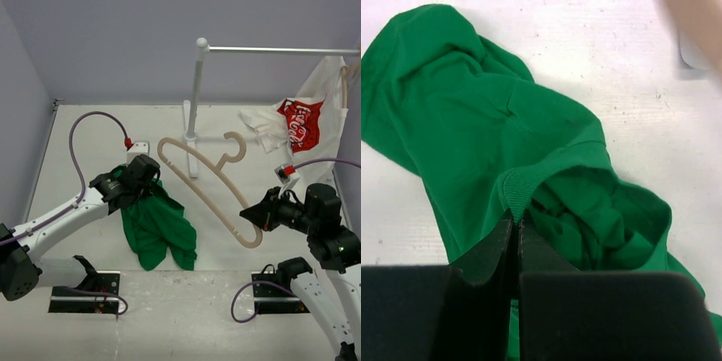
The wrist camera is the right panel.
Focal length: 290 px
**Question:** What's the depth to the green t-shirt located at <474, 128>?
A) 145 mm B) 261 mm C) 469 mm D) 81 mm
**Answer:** B) 261 mm

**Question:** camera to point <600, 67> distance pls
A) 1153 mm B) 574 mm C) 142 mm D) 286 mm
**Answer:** D) 286 mm

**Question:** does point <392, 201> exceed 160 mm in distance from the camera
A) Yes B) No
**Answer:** A) Yes

